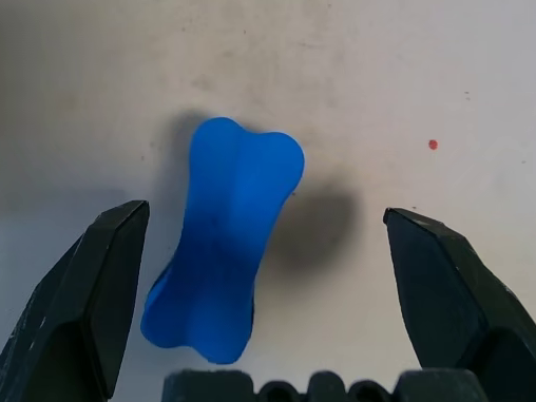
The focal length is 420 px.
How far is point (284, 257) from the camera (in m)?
0.138
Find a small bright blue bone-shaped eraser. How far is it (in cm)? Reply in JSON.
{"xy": [222, 236], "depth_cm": 11.7}
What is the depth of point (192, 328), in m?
0.118
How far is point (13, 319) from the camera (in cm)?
13.6
